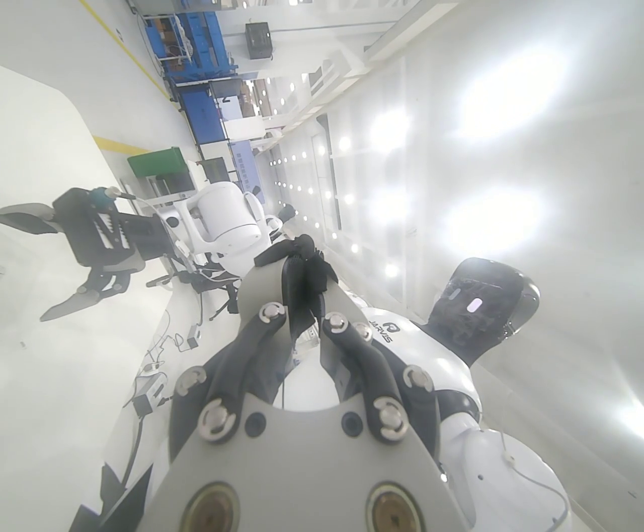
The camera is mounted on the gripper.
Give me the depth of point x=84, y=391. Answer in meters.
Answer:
0.373
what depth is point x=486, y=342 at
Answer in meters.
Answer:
0.509
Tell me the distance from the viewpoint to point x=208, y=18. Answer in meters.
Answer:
4.143
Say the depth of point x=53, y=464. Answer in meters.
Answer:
0.296
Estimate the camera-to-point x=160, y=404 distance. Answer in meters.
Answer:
1.564
